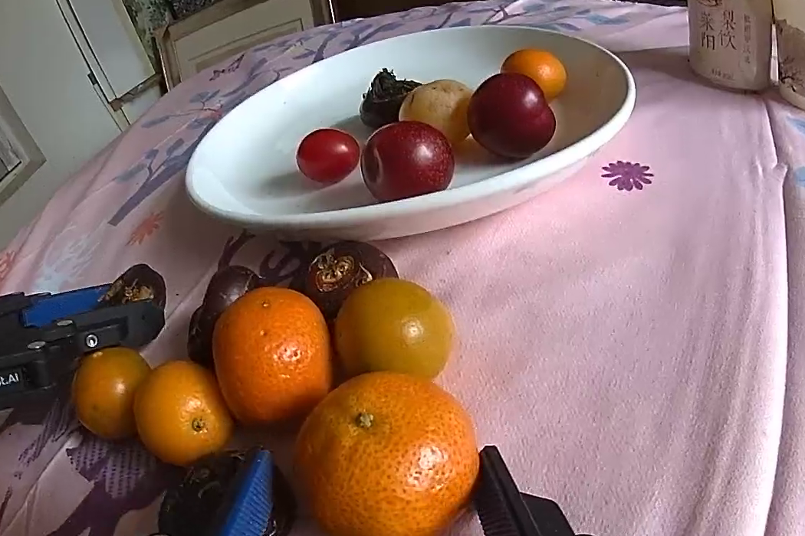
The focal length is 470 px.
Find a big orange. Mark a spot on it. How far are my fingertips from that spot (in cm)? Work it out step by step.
Where the fingertips would meet: at (380, 468), depth ≈ 12.9 cm
Big orange: at (387, 457), depth ≈ 10.0 cm
Ahead = object depth - fingertip depth = 10.0 - 12.9 = -2.9 cm
Right of the fingertips ≈ 0.1 cm
Down from the fingertips ≈ -1.1 cm
Straight-line distance = sqrt(ahead^2 + right^2 + down^2) = sqrt((-2.9)^2 + 0.1^2 + (-1.1)^2) = 3.1 cm
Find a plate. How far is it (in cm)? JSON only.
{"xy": [242, 177], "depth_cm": 26.2}
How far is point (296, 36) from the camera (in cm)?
53.9
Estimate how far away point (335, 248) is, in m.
0.179
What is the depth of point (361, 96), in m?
0.313
